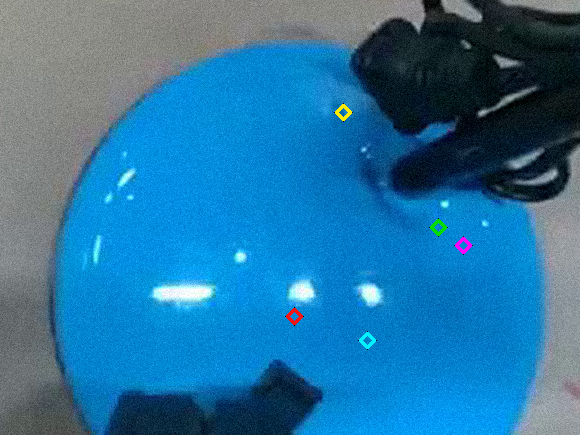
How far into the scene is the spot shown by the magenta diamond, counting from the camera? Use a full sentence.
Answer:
Relative to the camera, the spot shown by the magenta diamond sits at a depth of 25.2 centimetres.
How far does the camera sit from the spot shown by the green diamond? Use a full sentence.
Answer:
From where the picture was taken, the spot shown by the green diamond is about 25.1 centimetres away.
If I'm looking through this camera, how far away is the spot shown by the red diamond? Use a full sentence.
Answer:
In camera coordinates, the spot shown by the red diamond has a depth of 23.9 centimetres.
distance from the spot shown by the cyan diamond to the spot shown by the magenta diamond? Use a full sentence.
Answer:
The straight-line distance between the spot shown by the cyan diamond and the spot shown by the magenta diamond is 4.0 centimetres.
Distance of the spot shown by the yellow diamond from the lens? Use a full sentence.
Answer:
Relative to the camera, the spot shown by the yellow diamond sits at a depth of 24.4 centimetres.
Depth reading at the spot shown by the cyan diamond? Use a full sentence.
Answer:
The z-distance from the camera to the spot shown by the cyan diamond is 24.3 centimetres.
